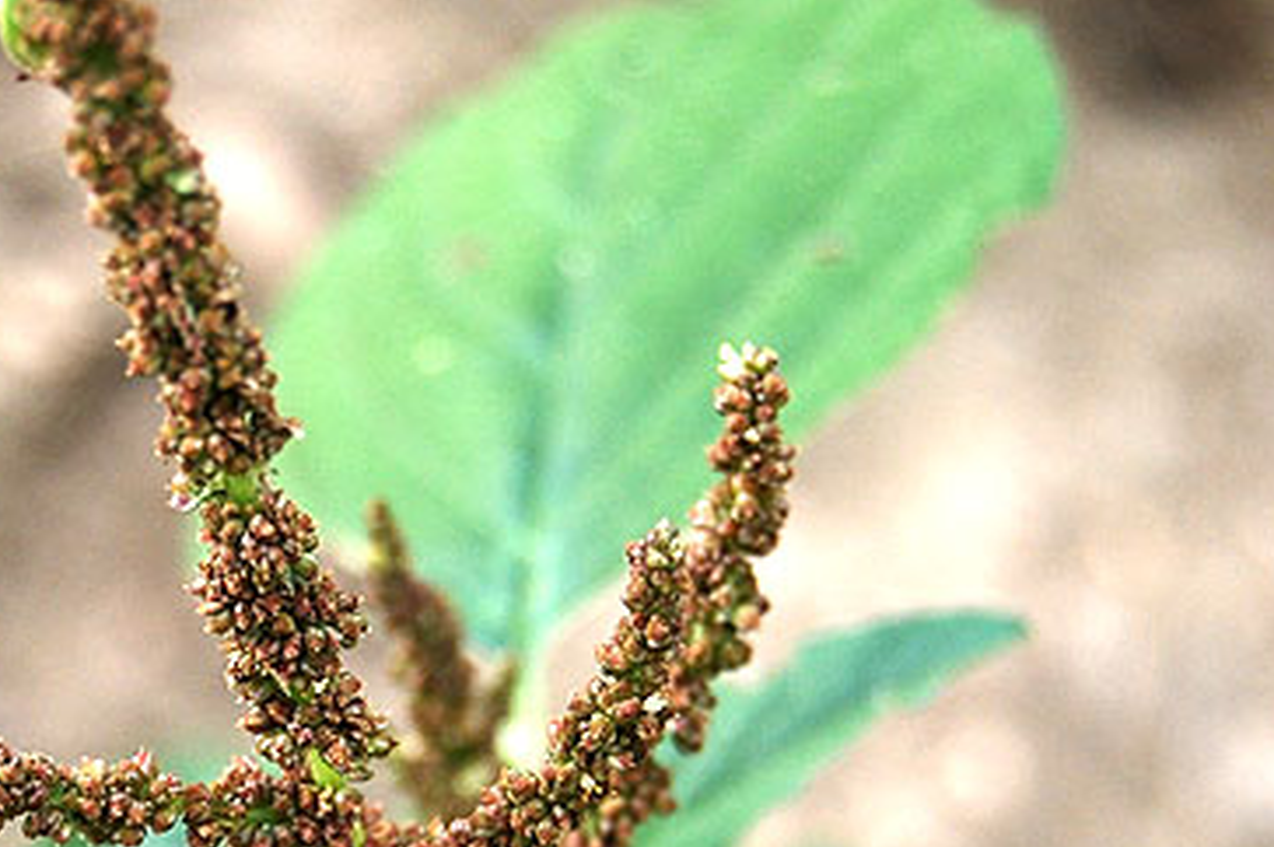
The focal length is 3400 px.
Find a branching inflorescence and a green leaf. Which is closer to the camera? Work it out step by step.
Branching inflorescence: at (327, 736), depth ≈ 16.9 cm
Green leaf: at (656, 253), depth ≈ 22.9 cm
Comparison: 16.9 < 22.9
Closer: branching inflorescence
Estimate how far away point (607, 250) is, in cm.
23.2
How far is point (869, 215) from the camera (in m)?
0.22
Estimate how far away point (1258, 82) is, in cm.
44.8
